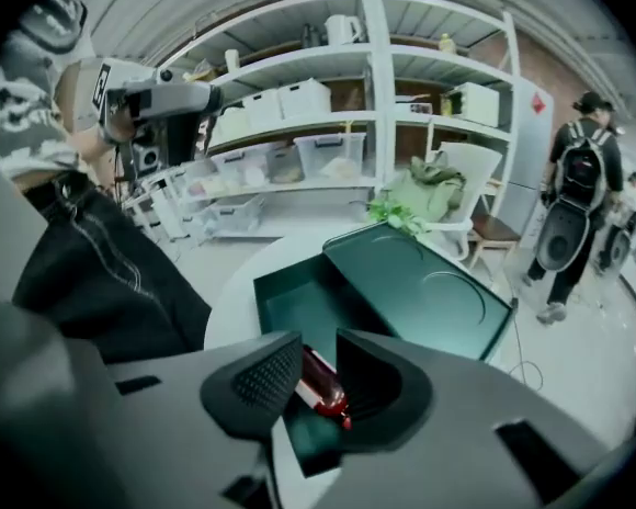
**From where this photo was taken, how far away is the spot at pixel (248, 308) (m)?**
Looks like 0.266 meters.

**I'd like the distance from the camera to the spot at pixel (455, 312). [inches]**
5.7 inches or so.

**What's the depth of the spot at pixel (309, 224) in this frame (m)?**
Around 1.487 meters.

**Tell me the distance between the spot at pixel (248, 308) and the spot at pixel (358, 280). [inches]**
That's roughly 7.5 inches.

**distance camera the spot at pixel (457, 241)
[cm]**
I'd say 65.6 centimeters.

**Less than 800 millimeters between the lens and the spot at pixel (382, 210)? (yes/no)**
yes

